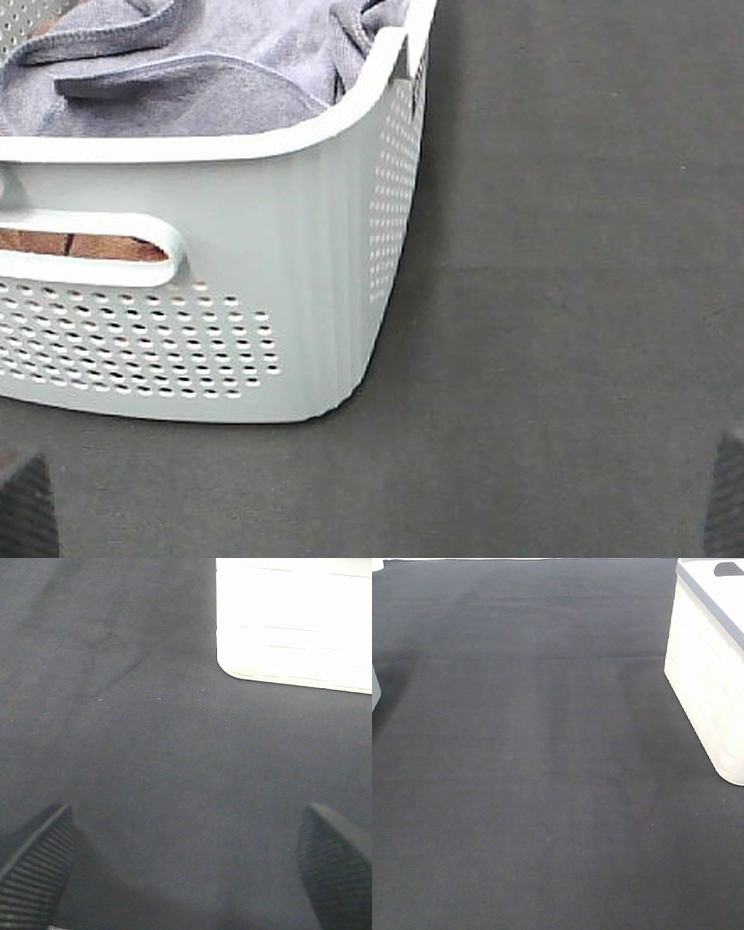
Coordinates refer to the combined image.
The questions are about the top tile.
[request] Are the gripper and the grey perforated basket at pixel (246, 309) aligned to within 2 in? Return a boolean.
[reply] false
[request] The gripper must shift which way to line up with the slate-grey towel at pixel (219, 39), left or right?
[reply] Hmm, left.
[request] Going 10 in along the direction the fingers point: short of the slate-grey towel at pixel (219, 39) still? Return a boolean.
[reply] true
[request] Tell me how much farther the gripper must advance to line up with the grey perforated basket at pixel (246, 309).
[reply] 20.4 cm forward.
